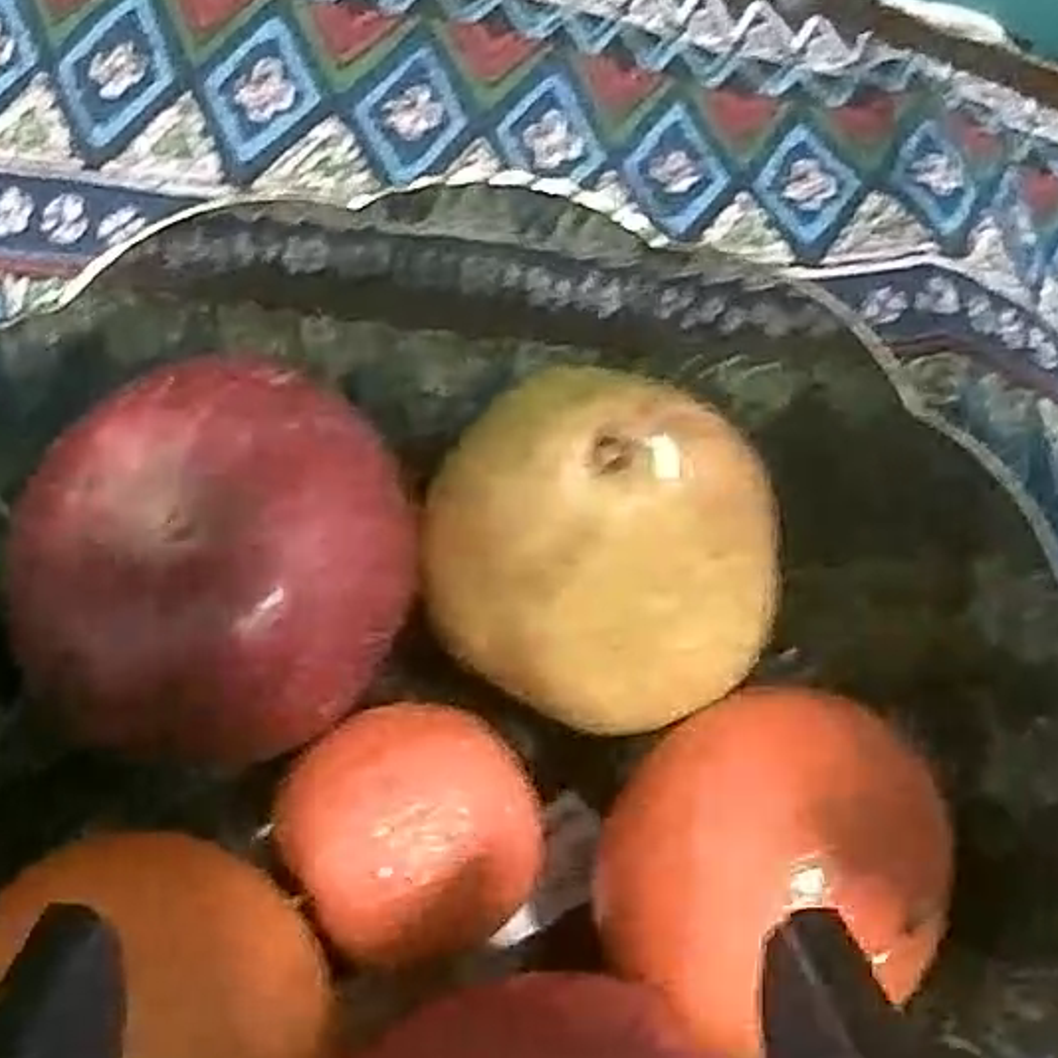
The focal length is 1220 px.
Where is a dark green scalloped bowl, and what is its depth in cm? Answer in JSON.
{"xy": [1019, 662], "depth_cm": 22.6}
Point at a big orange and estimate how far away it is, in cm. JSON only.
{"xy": [771, 850], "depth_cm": 18.7}
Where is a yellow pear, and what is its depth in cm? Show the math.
Position in the image: (603, 553)
Opposite edges: (449, 449), (766, 650)
Apparent span = sqrt((766 - 449)^2 + (650 - 449)^2) = 375 px
True span ≈ 6.3 cm
Distance from the camera = focal length * true span / apparent span = 1220 * 6.3 / 375 = 20.5 cm
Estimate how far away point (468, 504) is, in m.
0.193
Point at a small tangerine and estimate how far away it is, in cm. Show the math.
Position in the image: (415, 841)
Opposite edges: (343, 724), (482, 948)
Apparent span = sqrt((482 - 343)^2 + (948 - 724)^2) = 264 px
True span ≈ 4.4 cm
Distance from the camera = focal length * true span / apparent span = 1220 * 4.4 / 264 = 20.3 cm
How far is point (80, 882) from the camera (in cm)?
17.7
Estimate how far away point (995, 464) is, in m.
0.224
